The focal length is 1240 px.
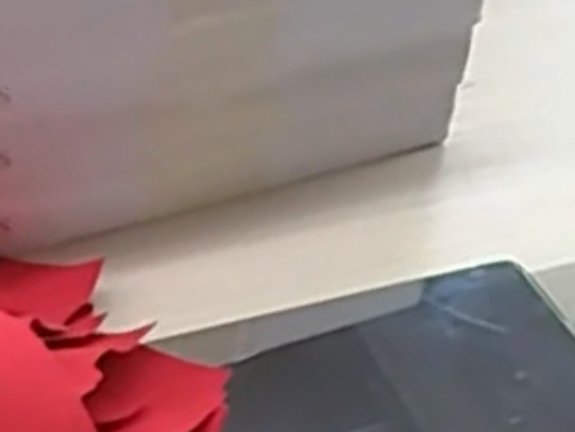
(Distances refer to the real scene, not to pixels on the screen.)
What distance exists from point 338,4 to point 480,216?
0.482ft

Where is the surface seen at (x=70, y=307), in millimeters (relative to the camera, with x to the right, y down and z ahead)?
(-98, 42, 561)

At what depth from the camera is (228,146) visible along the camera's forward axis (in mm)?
635

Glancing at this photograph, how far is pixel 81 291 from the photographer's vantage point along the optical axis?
0.57 m

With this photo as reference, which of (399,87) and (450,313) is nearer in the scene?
(450,313)

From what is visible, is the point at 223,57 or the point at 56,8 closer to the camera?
the point at 56,8

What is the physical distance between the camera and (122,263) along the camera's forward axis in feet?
1.98

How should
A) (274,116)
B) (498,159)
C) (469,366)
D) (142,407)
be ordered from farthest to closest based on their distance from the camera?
(498,159) > (274,116) > (469,366) > (142,407)

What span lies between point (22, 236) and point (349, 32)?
0.631ft

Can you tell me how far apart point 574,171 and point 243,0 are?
0.775ft

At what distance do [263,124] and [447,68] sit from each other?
11.2cm

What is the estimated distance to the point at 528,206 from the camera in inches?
26.94

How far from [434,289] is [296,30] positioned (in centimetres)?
14.1

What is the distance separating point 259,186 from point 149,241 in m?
0.07

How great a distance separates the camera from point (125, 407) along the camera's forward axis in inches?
18.62

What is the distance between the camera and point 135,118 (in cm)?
58.6

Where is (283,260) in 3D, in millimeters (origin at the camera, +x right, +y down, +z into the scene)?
(-2, 22, 630)

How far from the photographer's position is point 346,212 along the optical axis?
665 millimetres

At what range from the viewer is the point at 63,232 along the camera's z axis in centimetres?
61.5

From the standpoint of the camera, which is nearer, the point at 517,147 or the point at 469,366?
the point at 469,366

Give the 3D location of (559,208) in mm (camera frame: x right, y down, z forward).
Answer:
(148, -4, 687)

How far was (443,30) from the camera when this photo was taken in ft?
2.15

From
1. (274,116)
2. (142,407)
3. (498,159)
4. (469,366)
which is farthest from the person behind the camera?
(498,159)
